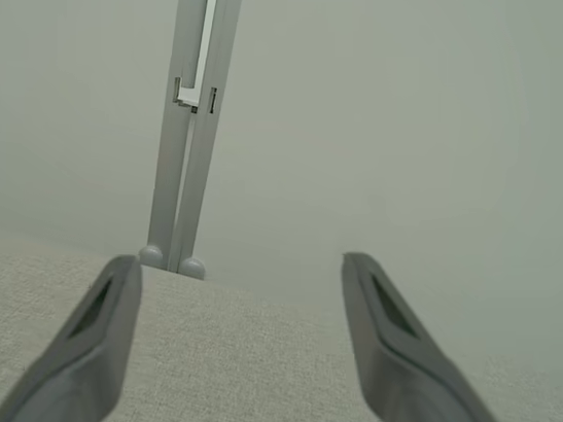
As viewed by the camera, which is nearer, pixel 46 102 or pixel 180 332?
pixel 180 332

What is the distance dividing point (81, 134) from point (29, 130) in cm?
8.6

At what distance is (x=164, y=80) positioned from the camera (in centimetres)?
71.4

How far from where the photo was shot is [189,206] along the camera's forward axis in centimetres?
76.9

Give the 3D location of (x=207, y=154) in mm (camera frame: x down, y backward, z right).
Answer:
(-82, -739, -108)

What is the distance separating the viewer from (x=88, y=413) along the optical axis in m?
0.078

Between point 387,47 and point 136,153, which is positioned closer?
point 387,47

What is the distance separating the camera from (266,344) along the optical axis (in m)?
0.404

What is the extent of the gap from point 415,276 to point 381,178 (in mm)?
162

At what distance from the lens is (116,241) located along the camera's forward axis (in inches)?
31.50

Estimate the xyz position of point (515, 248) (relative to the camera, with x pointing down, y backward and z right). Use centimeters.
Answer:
(5.4, -75.8, 33.0)

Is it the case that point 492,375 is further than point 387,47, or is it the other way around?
point 387,47

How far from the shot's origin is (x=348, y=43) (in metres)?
0.677

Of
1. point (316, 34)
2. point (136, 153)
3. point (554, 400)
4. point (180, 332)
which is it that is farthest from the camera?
point (136, 153)

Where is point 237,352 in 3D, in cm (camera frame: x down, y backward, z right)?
(10.8, -38.0, -3.3)

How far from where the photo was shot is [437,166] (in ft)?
2.375

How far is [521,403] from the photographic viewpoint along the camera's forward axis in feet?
1.417

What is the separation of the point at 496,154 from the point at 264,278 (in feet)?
1.217

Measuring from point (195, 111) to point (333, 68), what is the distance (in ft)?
0.662

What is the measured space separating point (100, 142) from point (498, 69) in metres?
0.556

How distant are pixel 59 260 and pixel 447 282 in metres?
0.563

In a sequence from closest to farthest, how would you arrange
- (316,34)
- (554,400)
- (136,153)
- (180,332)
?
(180,332)
(554,400)
(316,34)
(136,153)

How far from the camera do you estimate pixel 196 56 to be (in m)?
0.701
